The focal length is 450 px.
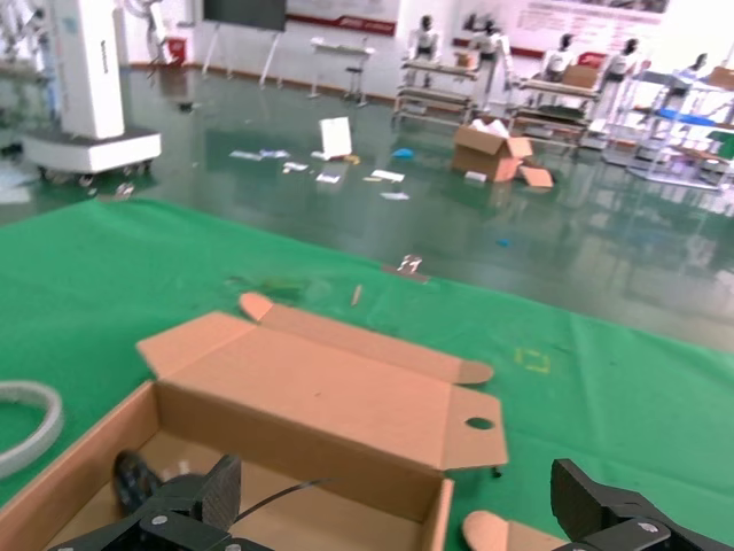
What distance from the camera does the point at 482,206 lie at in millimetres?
3711

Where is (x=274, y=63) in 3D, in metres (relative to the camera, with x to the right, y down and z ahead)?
(-1.459, -3.298, 6.871)

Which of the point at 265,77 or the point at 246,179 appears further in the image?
the point at 265,77

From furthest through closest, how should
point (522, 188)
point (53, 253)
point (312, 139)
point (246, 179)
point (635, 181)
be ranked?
point (635, 181) > point (312, 139) > point (522, 188) > point (246, 179) > point (53, 253)

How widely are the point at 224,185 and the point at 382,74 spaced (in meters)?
4.408

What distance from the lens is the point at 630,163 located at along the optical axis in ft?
19.290

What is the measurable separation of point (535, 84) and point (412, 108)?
167.1cm

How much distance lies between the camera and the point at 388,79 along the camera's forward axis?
21.892 feet

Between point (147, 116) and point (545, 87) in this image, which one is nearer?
point (147, 116)

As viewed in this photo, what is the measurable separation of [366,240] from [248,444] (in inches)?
96.19

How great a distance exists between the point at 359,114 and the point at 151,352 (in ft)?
20.474

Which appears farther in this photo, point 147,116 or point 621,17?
point 621,17

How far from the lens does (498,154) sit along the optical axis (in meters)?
3.863

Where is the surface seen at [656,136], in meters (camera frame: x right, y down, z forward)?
(3.805, -1.886, 5.894)

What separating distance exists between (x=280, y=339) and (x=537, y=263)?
2704 mm

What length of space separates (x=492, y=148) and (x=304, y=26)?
168.14 inches

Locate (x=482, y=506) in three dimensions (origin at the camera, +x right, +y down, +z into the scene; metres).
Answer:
(0.089, 0.181, 0.354)

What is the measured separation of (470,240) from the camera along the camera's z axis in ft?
9.998

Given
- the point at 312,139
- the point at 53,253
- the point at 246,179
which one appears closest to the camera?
the point at 53,253

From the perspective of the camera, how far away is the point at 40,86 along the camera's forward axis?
147.25 inches

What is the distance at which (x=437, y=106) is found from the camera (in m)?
6.319

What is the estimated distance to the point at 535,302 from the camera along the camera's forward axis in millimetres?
669

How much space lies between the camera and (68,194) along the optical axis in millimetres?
2542
